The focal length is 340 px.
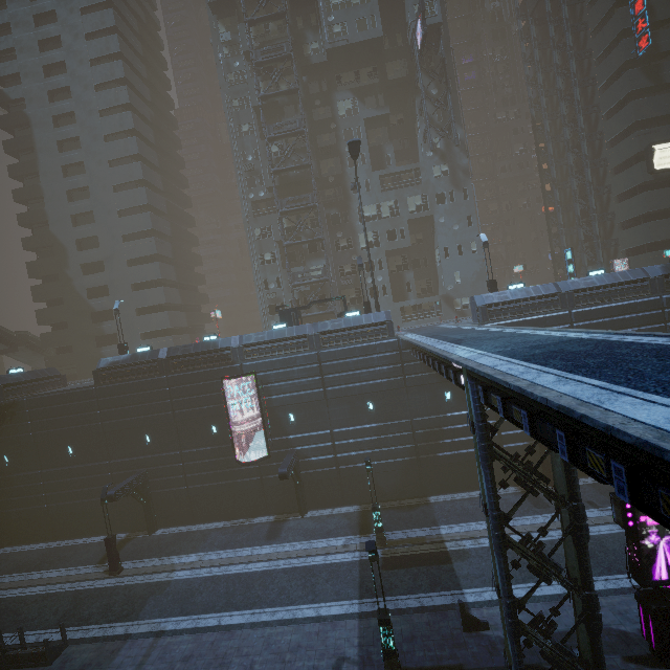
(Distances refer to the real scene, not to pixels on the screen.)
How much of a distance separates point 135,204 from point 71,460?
2899cm

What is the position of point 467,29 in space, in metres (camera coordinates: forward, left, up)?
(59.78, -23.63, 54.46)

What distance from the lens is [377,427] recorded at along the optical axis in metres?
24.8

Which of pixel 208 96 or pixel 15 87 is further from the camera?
pixel 208 96

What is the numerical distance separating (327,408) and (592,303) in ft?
66.8

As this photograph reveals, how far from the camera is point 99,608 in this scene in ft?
62.4

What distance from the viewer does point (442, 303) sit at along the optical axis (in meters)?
37.9

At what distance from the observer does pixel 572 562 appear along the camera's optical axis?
38.5ft

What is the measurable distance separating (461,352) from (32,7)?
63.6 meters

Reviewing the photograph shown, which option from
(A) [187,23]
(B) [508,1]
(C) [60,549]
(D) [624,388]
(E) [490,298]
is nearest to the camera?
(D) [624,388]

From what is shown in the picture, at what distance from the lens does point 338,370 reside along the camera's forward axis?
81.4ft

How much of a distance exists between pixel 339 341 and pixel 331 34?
109 feet

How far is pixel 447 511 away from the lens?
22656mm

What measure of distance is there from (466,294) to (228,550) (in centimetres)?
3272

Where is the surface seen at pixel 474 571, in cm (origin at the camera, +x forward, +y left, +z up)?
(1727, -720, -1217)

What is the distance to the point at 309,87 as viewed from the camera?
3819 cm

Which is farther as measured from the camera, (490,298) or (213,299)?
(213,299)

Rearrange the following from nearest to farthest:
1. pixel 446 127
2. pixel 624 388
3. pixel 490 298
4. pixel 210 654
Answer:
pixel 624 388, pixel 210 654, pixel 490 298, pixel 446 127

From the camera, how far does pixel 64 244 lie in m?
41.1

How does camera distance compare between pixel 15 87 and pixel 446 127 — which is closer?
pixel 446 127

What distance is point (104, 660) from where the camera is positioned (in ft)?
51.5

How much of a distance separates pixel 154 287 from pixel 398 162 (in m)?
34.0

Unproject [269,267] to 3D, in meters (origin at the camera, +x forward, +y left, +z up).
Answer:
(39.31, 7.68, 7.92)
